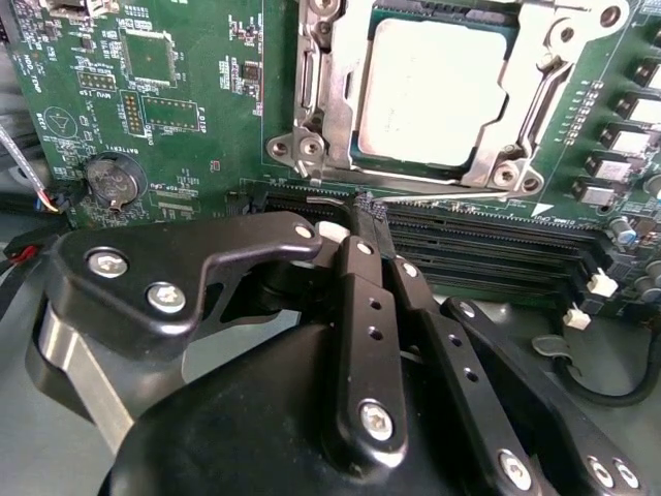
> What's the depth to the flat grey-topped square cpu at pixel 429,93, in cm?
12.7 centimetres.
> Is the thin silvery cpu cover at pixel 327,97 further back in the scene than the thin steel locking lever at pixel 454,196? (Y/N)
N.
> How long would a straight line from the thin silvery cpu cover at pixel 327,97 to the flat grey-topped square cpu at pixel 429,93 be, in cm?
3.2 centimetres.
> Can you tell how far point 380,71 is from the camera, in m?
0.124 metres.
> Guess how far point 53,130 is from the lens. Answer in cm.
15.7 centimetres.
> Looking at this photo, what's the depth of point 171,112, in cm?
14.7 centimetres.
